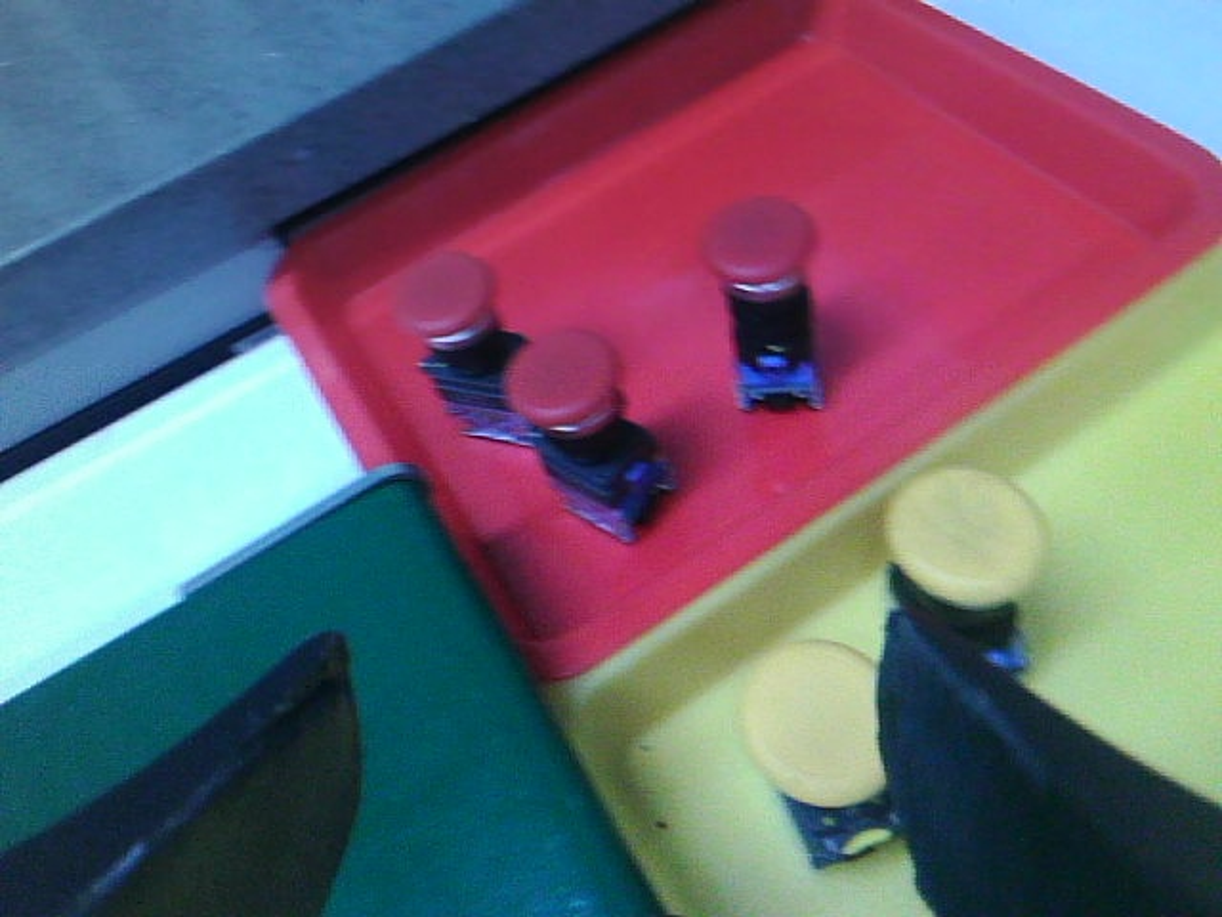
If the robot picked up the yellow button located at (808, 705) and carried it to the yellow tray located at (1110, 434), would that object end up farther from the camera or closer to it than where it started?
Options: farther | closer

farther

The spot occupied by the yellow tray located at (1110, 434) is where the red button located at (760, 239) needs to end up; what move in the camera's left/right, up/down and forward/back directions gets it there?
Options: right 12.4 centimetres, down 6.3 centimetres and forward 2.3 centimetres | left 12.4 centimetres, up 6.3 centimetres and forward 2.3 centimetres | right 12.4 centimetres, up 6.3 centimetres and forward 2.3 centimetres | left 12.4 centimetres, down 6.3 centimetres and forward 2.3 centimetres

right 12.4 centimetres, down 6.3 centimetres and forward 2.3 centimetres

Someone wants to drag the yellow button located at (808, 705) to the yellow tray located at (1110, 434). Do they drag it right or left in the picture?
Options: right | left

right

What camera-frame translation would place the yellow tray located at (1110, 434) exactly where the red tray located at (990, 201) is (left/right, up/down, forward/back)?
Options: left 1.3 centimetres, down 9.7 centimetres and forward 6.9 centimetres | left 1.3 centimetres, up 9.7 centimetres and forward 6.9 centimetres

left 1.3 centimetres, up 9.7 centimetres and forward 6.9 centimetres

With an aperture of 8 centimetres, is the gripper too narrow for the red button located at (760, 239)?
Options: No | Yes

No

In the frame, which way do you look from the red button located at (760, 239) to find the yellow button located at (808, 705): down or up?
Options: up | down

down

